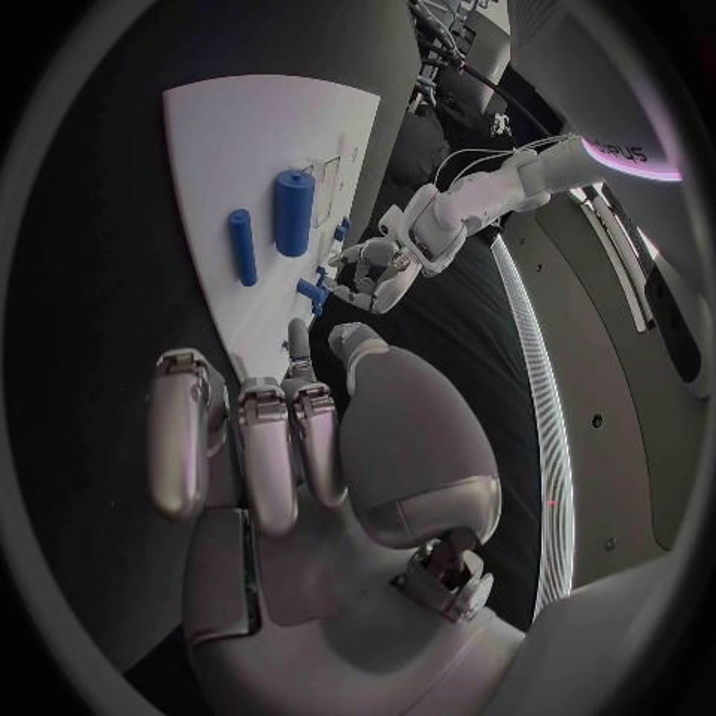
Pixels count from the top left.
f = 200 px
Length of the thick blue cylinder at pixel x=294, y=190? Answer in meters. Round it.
0.06 meters
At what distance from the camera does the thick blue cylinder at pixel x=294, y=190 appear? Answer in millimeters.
131 millimeters
